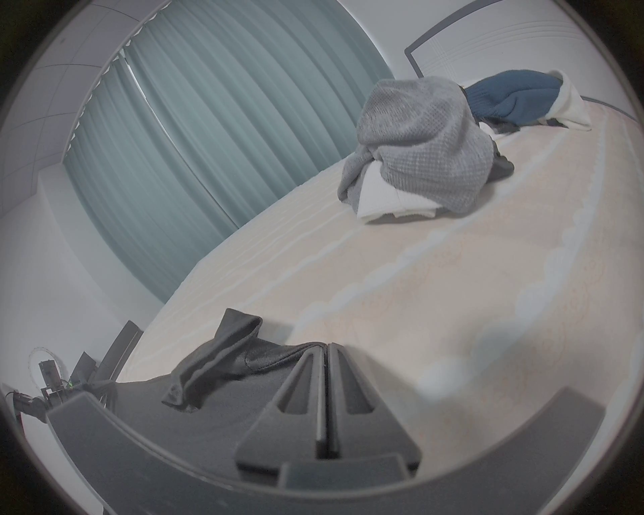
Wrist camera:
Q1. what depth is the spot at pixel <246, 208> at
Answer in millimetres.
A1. 1286 mm

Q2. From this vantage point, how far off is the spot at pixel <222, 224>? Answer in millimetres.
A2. 1330 mm

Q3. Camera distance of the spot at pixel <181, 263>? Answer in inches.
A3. 58.4 in

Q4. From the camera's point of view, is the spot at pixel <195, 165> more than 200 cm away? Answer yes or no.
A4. no

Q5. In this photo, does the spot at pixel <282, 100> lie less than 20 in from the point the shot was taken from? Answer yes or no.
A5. no

